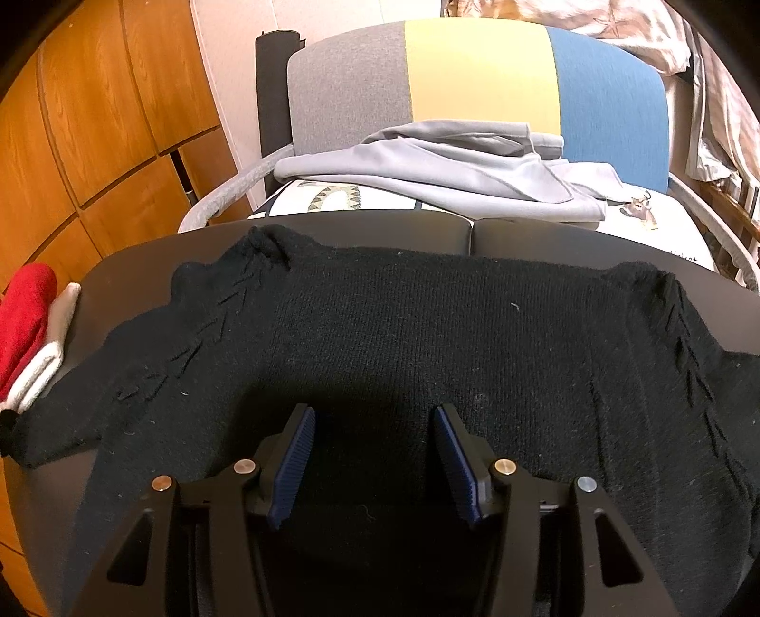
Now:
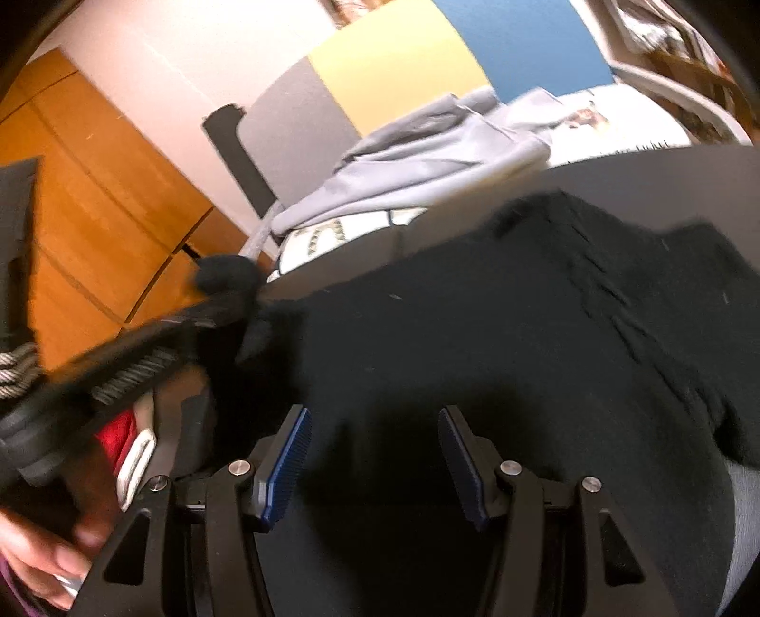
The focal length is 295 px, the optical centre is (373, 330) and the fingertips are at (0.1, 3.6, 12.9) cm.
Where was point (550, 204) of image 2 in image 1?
[667, 284]
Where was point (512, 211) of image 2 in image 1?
[645, 275]
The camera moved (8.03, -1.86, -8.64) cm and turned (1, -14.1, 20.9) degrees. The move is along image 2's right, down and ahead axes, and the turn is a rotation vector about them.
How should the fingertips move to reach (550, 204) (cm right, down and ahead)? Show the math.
Same point in image 1: (667, 284)
Lens distortion: too large to triangulate
Estimated depth ≈ 16.5 cm
Right of the camera ≈ 12.4 cm
Down from the camera ≈ -8.9 cm
From the fingertips = (right, down, depth) − fingertips = (12.4, -8.9, 16.5) − (0.1, 3.6, 12.9) = (12.3, -12.5, 3.6) cm
Between the fingers? no
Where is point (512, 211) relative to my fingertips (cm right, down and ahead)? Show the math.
Same point in image 1: (645, 275)
Lens distortion: too large to triangulate
Estimated depth ≈ 18.0 cm
Right of the camera ≈ 9.9 cm
Down from the camera ≈ -8.5 cm
From the fingertips = (right, down, depth) − fingertips = (9.9, -8.5, 18.0) − (0.1, 3.6, 12.9) = (9.8, -12.1, 5.1) cm
Between the fingers? no
